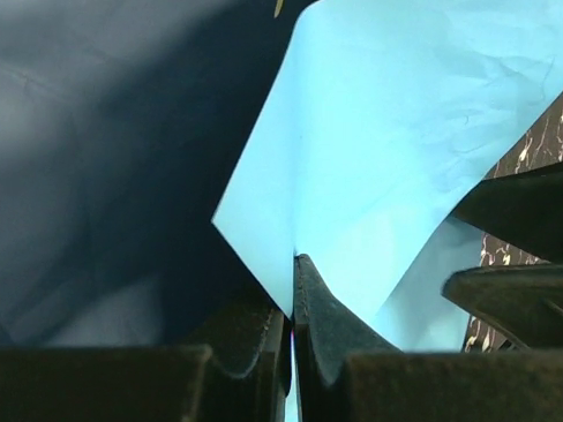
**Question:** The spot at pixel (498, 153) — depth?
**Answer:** 7.3 in.

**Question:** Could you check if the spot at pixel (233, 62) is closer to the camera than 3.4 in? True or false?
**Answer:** False.

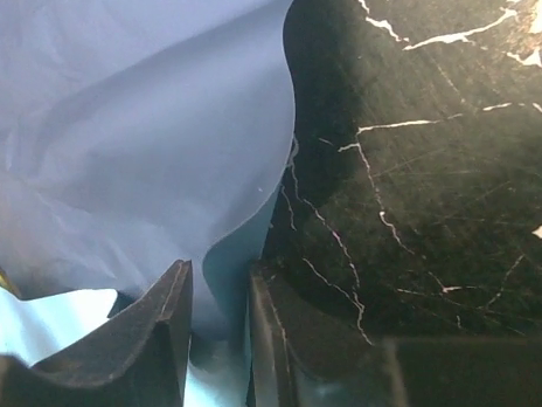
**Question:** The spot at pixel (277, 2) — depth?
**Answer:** 4.8 in.

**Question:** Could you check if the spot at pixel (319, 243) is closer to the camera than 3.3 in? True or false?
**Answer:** False.

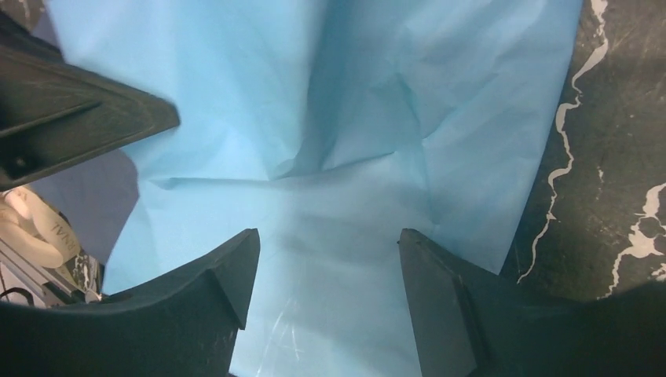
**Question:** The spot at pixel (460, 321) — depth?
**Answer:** 3.1 in.

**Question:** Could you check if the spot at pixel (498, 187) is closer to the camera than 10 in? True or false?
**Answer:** True.

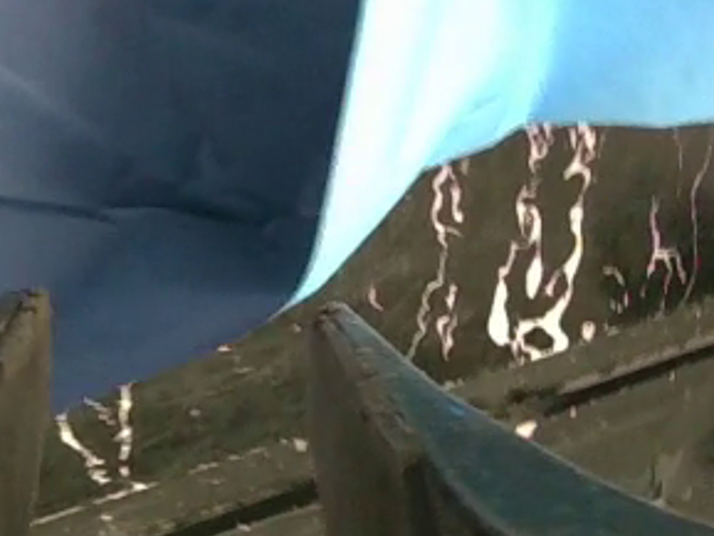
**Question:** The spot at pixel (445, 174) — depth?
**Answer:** 13.9 in.

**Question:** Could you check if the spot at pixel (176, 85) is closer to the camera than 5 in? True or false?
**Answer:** False.

